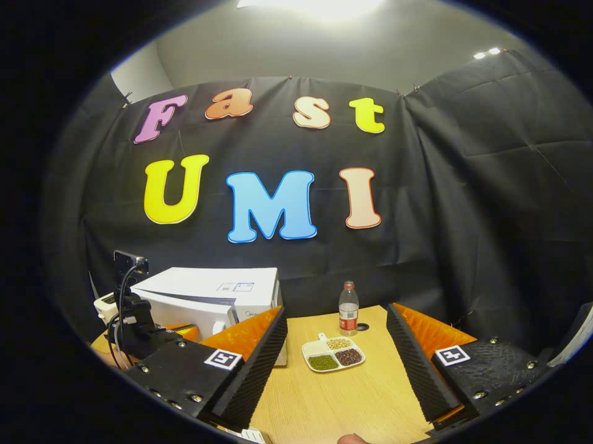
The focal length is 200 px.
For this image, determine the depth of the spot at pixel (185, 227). It's roughly 69.9 centimeters from the lens.
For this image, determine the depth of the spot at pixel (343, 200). It's roughly 78.8 centimeters from the lens.
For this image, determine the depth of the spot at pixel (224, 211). It's roughly 72.9 centimeters from the lens.
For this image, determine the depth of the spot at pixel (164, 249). It's roughly 67.6 centimeters from the lens.
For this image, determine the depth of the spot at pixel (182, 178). It's roughly 71.1 centimeters from the lens.
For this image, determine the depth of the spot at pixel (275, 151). It's roughly 77.5 centimeters from the lens.
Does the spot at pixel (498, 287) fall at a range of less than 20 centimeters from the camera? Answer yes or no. No.
